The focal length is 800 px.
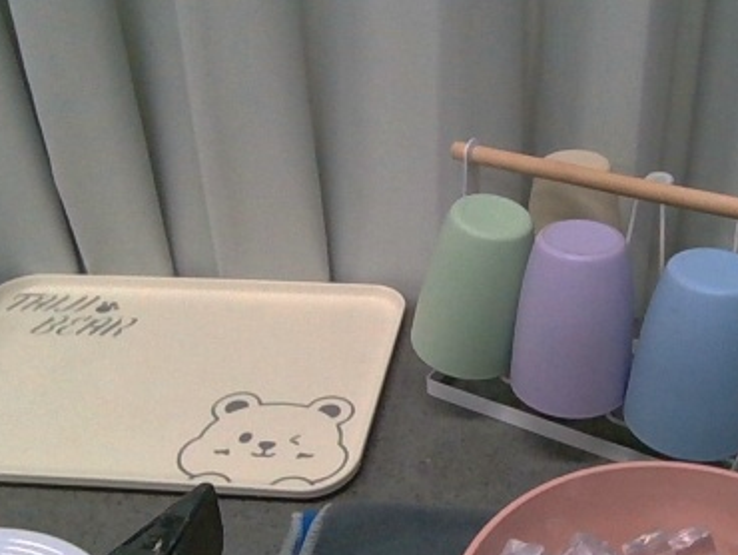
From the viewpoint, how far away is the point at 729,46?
1.988 ft

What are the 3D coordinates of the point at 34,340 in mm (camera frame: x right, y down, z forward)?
(-280, 55, 706)

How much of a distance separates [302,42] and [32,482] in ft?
1.22

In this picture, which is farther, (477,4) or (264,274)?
(264,274)

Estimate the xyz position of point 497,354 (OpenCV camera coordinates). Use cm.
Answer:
(8.4, 5.0, 51.0)

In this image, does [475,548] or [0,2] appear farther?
[0,2]

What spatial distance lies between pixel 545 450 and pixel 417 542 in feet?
0.43

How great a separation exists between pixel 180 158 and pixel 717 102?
1.492 feet

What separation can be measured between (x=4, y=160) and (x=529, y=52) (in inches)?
17.93

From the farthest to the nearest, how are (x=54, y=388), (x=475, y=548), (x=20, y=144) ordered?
(x=20, y=144) → (x=54, y=388) → (x=475, y=548)

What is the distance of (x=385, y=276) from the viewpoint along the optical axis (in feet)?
2.39

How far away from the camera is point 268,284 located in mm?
745

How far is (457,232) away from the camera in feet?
1.60

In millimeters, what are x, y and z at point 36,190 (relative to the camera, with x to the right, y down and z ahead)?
(-290, -75, 744)

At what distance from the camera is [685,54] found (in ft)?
2.02

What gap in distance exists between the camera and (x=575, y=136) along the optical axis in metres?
0.64

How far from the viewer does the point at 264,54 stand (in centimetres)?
63.0

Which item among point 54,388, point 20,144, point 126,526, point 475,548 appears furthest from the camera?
point 20,144

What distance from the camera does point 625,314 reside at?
452mm

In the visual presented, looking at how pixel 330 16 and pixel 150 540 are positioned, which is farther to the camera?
pixel 330 16

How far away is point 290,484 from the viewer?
51.7 centimetres

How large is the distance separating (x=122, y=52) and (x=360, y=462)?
0.38 meters

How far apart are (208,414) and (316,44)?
298mm
